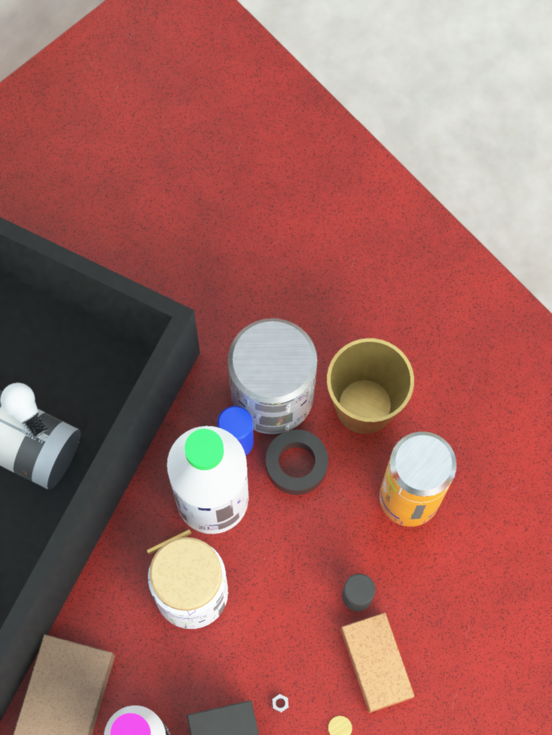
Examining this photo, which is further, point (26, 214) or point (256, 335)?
point (26, 214)

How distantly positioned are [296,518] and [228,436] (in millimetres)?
154

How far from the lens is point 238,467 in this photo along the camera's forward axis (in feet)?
4.120

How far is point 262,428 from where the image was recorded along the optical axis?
54.63 inches

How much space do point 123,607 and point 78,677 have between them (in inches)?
2.96

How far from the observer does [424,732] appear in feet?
4.379

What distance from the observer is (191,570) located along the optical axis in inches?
49.75

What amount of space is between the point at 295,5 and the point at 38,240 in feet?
3.966

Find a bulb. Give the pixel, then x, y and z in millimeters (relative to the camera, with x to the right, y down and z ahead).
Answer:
(23, 408), at (-211, 34, 1326)

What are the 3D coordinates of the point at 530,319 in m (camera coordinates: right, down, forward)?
(0.230, -0.043, 1.440)

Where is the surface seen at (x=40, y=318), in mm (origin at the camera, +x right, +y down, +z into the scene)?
(-212, -44, 1436)

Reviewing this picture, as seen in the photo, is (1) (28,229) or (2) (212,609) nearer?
(2) (212,609)

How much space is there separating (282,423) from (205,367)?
0.100 metres

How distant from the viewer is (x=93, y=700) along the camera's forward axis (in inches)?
51.74

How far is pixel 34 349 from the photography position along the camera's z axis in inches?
56.18

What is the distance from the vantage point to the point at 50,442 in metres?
1.343

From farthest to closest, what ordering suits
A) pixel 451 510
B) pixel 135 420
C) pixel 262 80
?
pixel 262 80, pixel 451 510, pixel 135 420

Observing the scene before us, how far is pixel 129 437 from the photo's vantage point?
4.277ft
